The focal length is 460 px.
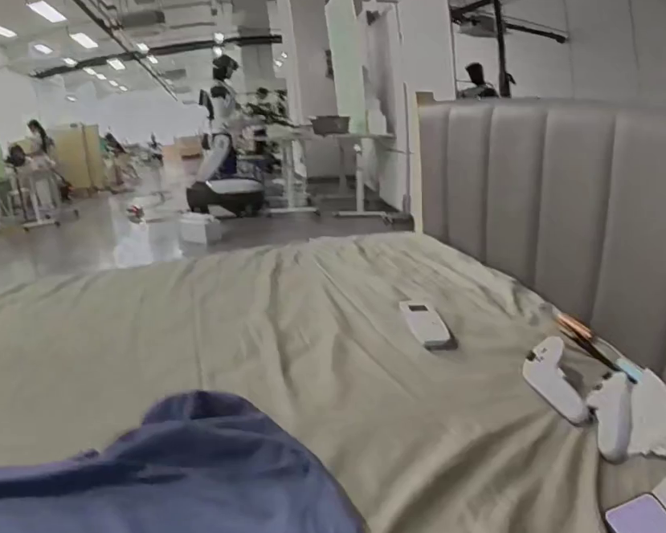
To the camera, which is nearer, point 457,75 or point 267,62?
point 457,75

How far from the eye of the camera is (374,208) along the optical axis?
4290 millimetres

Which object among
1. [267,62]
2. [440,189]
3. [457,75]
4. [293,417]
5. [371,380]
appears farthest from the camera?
[267,62]

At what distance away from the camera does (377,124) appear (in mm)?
3861

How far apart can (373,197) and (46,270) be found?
3.176 meters

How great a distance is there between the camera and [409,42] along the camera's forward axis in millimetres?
3198

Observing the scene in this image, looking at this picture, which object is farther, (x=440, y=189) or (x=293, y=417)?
(x=440, y=189)

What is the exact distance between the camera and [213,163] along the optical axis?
4.088m

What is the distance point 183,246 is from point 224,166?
4.052 ft

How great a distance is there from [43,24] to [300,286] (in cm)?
817.0

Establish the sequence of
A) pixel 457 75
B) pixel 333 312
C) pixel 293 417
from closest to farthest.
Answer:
pixel 293 417 < pixel 333 312 < pixel 457 75

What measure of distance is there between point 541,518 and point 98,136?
25.436 ft

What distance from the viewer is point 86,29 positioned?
21.370 feet

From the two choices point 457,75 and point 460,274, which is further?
point 457,75

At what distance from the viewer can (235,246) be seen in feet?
10.424

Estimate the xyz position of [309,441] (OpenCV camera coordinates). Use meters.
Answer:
(-0.018, 0.170, 0.426)

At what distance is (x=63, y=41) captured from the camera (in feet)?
21.013

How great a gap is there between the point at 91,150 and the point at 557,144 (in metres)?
7.378

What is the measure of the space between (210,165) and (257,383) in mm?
3860

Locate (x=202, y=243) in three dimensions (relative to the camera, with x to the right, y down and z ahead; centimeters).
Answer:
(-93.7, -18.2, 326.6)

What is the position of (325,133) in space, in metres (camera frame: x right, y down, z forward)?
(-0.018, -1.140, 3.908)

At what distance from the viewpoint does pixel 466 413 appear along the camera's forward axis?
48.1cm

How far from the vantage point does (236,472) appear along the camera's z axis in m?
0.374
